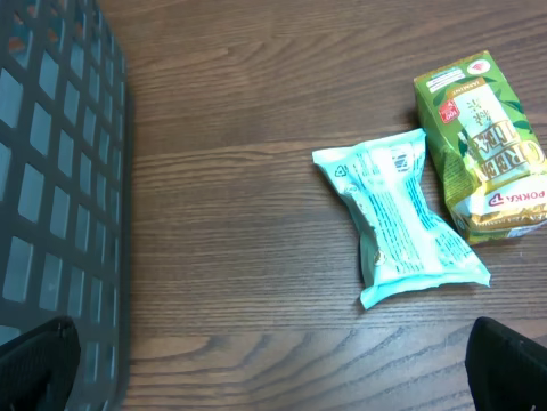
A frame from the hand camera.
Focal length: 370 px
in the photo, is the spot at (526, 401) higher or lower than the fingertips The spot at (526, 401) is lower in the photo.
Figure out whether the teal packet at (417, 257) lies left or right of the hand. I'm going with right.
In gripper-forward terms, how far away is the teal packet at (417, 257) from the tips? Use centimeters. The teal packet at (417, 257): 12.8 centimeters.
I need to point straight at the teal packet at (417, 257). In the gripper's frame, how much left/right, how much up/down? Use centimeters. It's 9.8 centimeters to the right and 6.2 centimeters down.
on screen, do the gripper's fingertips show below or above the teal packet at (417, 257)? The gripper's fingertips appear below the teal packet at (417, 257) in the picture.
